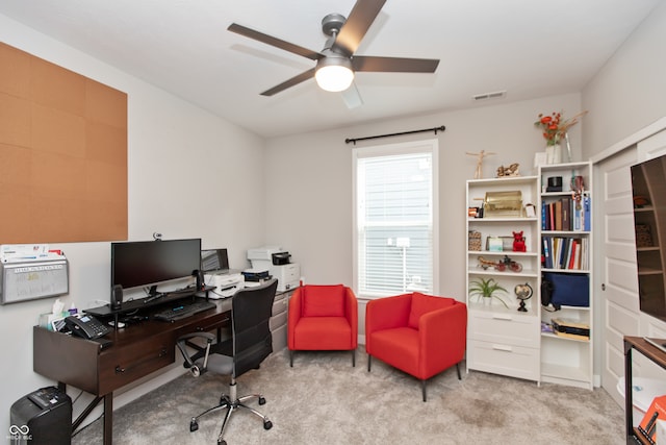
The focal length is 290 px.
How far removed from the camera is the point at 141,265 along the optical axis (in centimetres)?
232

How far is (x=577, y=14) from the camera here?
184 cm

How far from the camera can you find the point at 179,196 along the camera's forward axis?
116 inches

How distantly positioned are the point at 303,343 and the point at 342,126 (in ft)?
8.80

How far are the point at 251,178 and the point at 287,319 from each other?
1.93 meters

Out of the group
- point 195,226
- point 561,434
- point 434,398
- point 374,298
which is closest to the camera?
point 561,434

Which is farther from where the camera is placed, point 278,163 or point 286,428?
point 278,163

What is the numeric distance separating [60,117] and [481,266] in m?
3.89

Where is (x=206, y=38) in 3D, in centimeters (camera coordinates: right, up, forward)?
(-89, 130, 207)

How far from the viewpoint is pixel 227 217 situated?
3580mm

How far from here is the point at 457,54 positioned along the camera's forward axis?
89.8 inches

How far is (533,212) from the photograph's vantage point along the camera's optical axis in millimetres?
2879

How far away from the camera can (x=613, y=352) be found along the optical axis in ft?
8.17

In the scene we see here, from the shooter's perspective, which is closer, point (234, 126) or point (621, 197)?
point (621, 197)

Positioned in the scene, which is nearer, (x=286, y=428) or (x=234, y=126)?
(x=286, y=428)

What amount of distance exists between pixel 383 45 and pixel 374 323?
2.49 m

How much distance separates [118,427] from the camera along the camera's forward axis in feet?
7.06

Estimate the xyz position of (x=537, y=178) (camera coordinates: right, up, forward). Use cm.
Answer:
(195, 42, 280)

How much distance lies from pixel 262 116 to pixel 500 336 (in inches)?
137

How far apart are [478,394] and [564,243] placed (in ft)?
5.27

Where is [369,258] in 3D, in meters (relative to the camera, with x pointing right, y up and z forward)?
(0.48, -0.47, 3.78)

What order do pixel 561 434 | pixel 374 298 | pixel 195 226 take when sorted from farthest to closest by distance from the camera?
1. pixel 374 298
2. pixel 195 226
3. pixel 561 434

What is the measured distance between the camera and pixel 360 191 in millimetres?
3811
